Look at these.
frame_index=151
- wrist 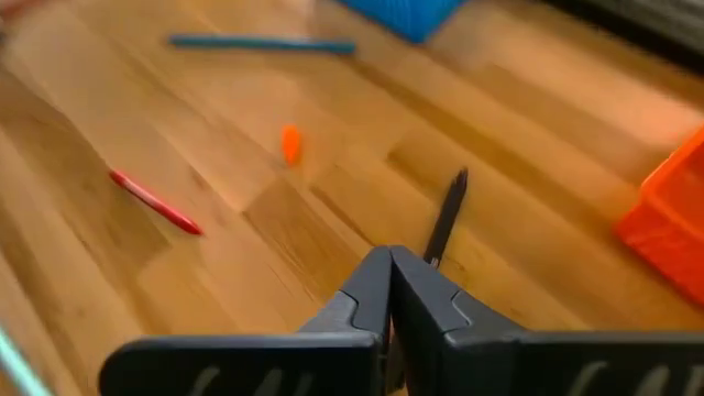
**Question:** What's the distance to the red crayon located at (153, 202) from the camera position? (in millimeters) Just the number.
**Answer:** 238

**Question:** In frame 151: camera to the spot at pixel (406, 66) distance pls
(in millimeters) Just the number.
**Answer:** 262

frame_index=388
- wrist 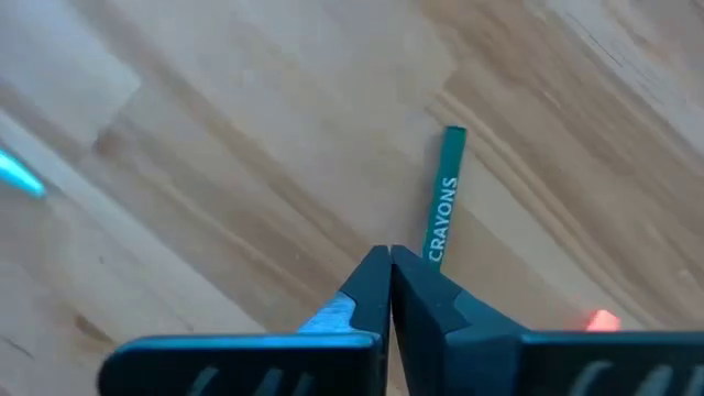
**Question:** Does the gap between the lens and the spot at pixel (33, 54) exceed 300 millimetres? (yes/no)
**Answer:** No

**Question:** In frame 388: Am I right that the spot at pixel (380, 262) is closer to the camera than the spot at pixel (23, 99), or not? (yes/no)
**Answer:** Yes

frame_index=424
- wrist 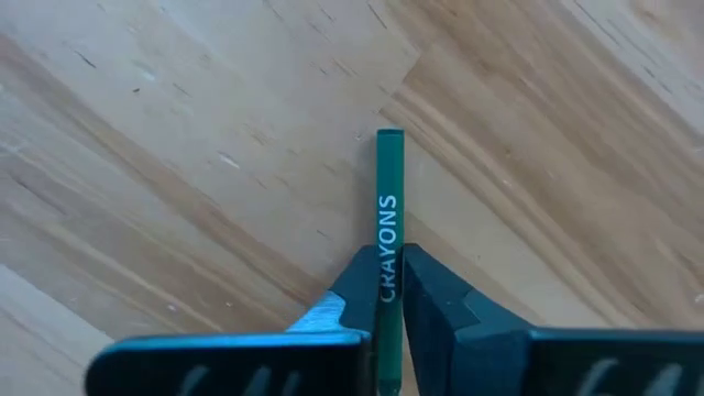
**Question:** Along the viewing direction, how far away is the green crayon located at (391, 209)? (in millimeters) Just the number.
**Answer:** 98

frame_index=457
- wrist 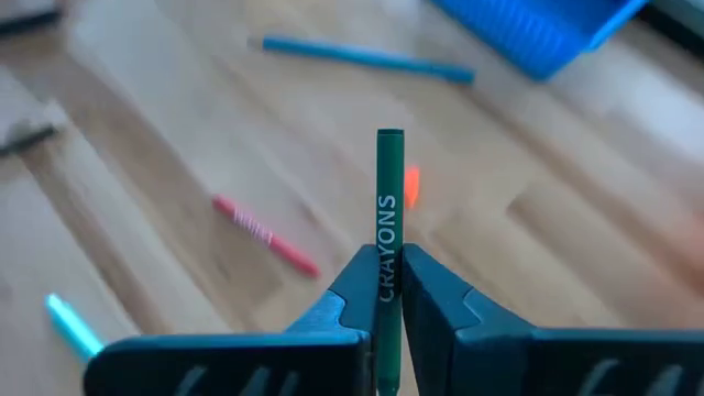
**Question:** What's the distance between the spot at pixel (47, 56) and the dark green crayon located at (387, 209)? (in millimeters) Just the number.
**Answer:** 330

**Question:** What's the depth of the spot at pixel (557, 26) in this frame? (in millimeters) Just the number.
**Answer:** 209

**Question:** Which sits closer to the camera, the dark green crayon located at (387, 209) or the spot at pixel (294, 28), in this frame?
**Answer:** dark green crayon located at (387, 209)

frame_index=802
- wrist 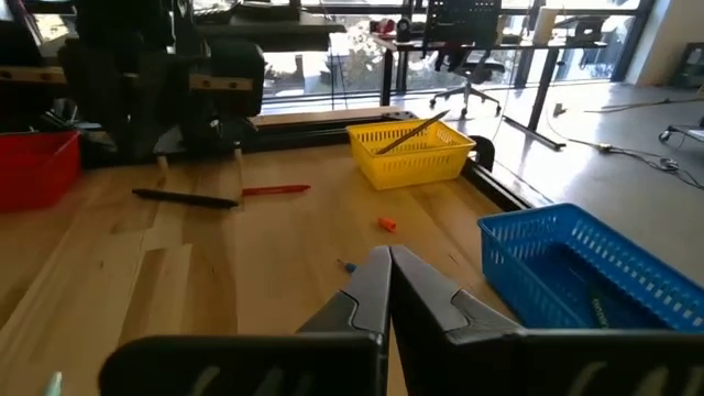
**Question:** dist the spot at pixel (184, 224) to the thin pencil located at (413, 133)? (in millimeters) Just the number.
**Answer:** 338

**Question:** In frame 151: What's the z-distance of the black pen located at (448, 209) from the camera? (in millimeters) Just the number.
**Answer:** 217

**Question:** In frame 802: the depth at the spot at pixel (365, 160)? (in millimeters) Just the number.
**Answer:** 471

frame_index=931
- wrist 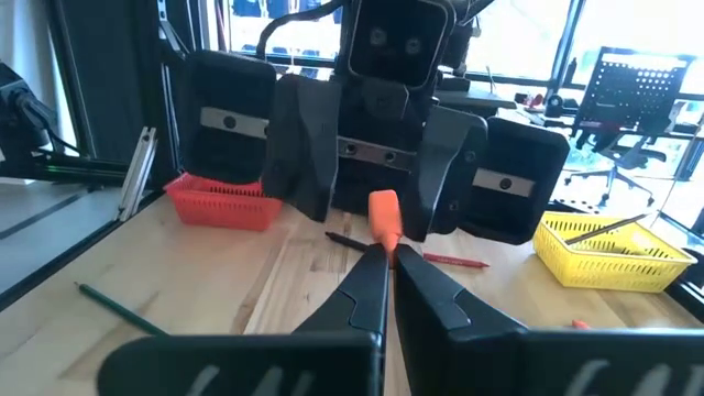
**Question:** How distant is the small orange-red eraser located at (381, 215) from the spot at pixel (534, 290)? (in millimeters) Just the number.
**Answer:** 385

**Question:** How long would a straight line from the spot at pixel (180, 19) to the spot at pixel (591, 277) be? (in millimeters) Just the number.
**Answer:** 671

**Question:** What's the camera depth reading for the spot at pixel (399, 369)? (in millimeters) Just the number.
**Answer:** 308

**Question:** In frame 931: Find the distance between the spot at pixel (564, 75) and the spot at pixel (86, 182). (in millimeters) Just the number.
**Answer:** 3755

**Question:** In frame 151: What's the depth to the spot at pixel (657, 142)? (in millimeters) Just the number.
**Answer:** 220

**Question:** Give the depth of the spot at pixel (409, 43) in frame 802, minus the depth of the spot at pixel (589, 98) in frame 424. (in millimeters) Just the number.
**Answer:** 2086

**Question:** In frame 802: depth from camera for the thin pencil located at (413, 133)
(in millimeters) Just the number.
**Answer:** 542

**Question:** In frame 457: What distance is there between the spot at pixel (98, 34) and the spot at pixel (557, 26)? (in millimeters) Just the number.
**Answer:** 334

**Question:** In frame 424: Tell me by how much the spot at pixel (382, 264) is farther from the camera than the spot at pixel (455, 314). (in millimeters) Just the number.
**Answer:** 33

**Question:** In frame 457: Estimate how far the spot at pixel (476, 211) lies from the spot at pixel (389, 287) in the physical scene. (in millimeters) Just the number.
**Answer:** 152

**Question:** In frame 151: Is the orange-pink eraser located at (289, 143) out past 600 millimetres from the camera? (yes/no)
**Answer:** No

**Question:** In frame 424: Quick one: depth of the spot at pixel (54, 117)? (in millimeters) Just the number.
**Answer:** 101

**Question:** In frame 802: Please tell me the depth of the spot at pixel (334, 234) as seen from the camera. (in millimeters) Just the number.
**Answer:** 389

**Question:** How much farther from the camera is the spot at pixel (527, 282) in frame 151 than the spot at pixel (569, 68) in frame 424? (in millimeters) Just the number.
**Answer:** 92

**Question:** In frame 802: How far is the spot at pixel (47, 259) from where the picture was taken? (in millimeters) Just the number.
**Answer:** 342

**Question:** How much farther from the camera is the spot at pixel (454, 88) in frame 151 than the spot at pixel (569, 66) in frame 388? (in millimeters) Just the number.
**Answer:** 117

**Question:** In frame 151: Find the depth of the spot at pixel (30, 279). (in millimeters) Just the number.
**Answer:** 229

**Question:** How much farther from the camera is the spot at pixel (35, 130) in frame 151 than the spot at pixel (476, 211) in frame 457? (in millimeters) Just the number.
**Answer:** 45

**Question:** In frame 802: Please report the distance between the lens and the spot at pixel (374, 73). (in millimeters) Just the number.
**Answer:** 3419

